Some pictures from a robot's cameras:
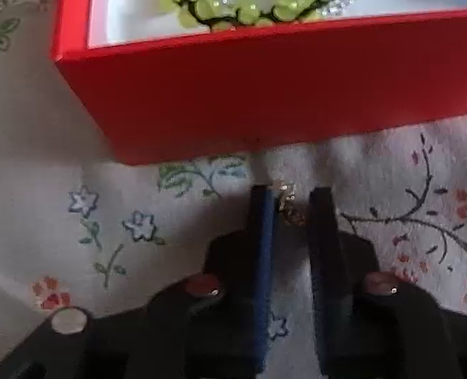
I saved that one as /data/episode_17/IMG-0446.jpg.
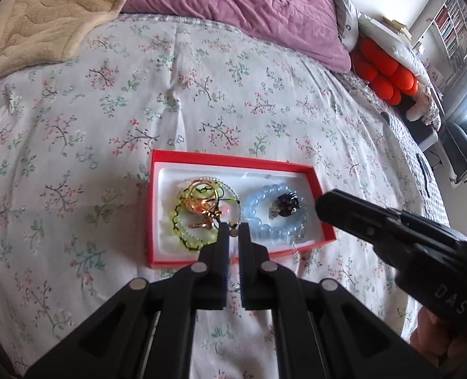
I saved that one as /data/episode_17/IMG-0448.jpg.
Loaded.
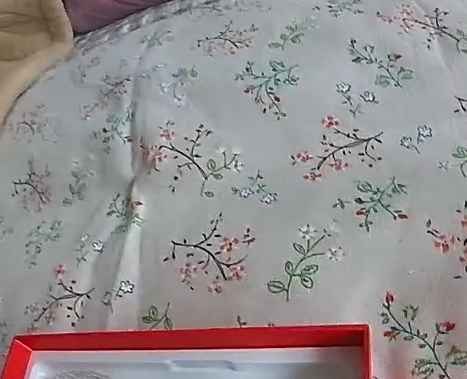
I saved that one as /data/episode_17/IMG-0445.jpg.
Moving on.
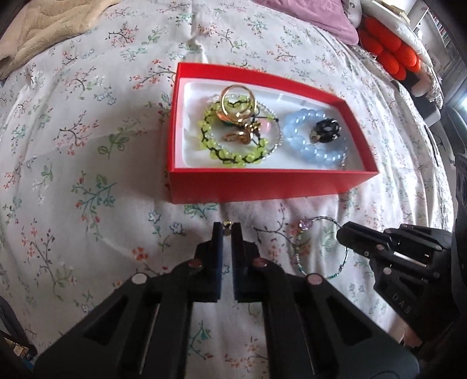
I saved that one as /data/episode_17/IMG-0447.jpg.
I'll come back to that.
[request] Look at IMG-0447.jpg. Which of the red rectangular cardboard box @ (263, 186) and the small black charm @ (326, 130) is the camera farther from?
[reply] small black charm
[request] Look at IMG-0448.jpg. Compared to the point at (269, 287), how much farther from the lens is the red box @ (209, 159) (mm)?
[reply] 103
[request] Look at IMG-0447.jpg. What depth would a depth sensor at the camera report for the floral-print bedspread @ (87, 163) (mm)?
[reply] 117
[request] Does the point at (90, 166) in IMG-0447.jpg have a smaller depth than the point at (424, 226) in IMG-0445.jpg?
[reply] Yes.
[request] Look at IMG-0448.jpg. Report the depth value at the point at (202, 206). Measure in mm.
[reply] 164
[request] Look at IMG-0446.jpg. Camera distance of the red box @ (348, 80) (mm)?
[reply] 93
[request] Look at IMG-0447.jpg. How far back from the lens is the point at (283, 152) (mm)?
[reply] 127
